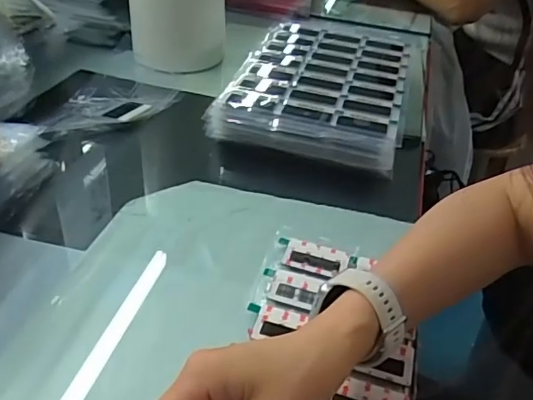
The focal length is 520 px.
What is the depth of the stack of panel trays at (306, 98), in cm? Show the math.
Opposite edges: (204, 113), (394, 155)
Physical size: about 25.5 cm
Size in pixels = sqrt((394 - 204)^2 + (155 - 113)^2) = 195 px
Distance from the camera = focal length * physical size / size in pixels = 520 * 25.5 / 195 = 68.0 cm
